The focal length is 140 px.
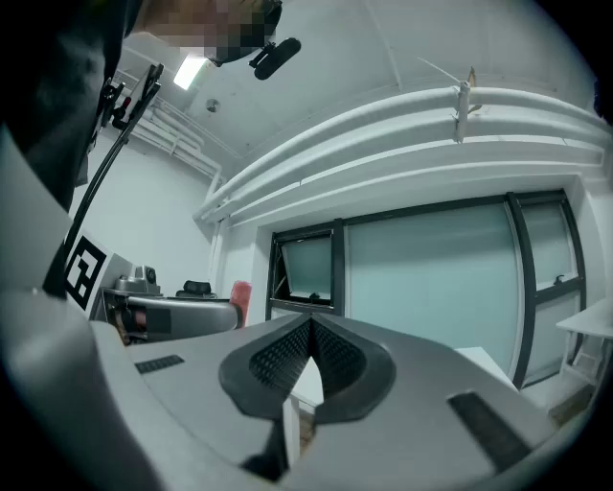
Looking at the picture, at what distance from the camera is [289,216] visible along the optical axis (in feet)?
4.639

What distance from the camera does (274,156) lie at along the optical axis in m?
0.905

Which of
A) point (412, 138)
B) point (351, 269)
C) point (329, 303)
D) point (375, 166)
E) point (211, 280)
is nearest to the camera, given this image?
point (412, 138)

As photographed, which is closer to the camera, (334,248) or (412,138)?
(412,138)

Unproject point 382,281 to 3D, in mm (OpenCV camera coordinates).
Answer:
(622, 306, 1115)

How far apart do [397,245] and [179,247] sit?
2.594m

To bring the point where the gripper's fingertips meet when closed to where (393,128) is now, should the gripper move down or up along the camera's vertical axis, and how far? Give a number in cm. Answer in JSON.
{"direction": "up", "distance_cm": 73.2}

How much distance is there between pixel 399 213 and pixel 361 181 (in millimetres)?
429

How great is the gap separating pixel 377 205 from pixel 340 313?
37.52 inches

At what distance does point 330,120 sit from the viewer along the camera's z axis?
67.0 centimetres

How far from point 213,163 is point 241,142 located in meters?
0.620

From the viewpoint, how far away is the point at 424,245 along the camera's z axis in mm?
982

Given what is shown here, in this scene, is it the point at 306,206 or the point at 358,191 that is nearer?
the point at 358,191

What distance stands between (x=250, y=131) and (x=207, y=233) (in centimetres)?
170.4

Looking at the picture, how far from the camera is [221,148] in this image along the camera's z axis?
1965mm

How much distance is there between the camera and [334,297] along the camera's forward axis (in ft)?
3.997

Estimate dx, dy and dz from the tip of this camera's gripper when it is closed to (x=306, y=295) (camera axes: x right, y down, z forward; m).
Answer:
(-0.007, 0.568, 1.600)

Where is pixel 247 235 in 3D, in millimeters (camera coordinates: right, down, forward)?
(-766, -119, 1754)

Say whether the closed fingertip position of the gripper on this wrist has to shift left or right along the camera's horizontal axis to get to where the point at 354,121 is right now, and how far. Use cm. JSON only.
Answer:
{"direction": "right", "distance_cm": 26.0}

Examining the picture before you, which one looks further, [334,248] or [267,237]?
[267,237]

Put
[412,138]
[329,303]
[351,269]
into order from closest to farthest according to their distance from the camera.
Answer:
1. [412,138]
2. [351,269]
3. [329,303]

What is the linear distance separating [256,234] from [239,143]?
165.1 centimetres

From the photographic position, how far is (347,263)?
132.0 centimetres

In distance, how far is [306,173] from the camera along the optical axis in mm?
1050

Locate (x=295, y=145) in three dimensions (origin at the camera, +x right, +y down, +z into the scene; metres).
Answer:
(-0.080, -0.630, 0.812)

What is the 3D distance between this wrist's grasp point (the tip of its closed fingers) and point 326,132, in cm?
93.3

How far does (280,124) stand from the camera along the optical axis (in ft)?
5.564
